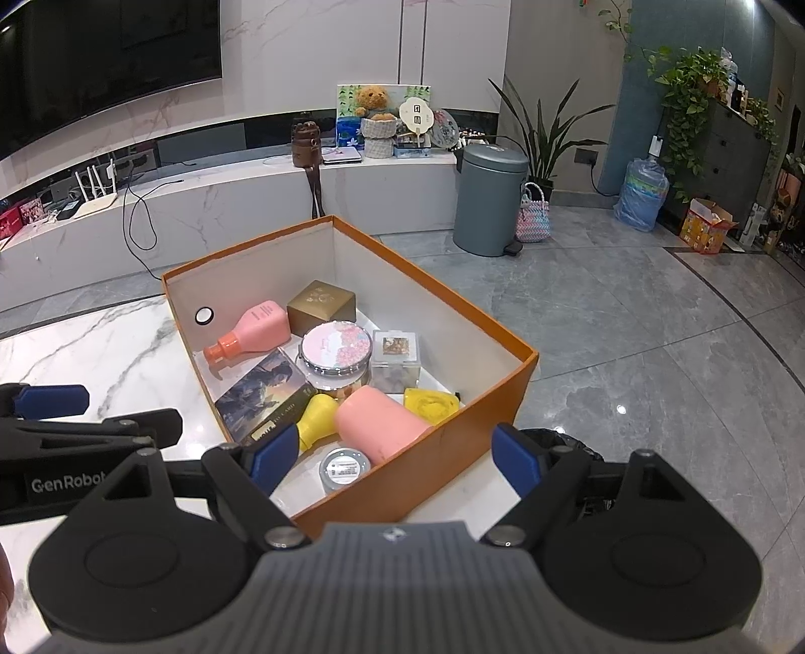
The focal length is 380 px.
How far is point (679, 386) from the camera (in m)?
0.955
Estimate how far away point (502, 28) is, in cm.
115.7
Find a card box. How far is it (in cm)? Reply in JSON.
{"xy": [264, 390], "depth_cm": 32.0}
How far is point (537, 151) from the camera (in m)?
1.489
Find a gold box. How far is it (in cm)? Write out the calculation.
Location: (322, 306)
Endpoints: (288, 313), (355, 295)
Size in pixels = sqrt((355 - 288)^2 + (313 - 295)^2) = 69 px
Actual size: about 8.0 cm
Distance = focal length * actual size / size in pixels = 380 * 8.0 / 69 = 44.1 cm
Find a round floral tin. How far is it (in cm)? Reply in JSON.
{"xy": [336, 348], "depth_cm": 36.4}
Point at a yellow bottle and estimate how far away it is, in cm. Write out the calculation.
Location: (318, 416)
Endpoints: (315, 444), (320, 393)
Size in pixels = sqrt((320 - 315)^2 + (444 - 393)^2) = 51 px
Actual size: about 4.4 cm
Distance = focal length * actual size / size in pixels = 380 * 4.4 / 51 = 32.8 cm
